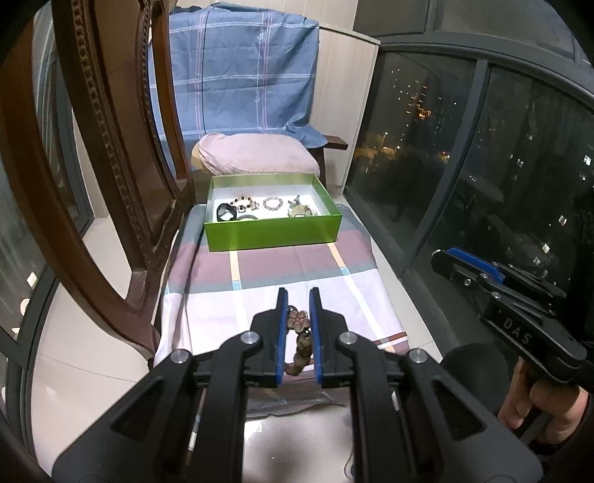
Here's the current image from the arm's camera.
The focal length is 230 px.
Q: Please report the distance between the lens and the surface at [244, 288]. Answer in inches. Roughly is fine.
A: 15 in
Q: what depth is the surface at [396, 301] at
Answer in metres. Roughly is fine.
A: 0.93 m
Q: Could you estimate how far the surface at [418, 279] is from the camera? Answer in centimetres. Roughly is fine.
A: 93 cm
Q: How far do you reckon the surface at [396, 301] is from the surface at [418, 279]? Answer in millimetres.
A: 147 mm
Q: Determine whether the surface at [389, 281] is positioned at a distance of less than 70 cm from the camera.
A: no
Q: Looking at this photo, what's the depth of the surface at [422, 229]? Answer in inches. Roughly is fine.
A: 35 in
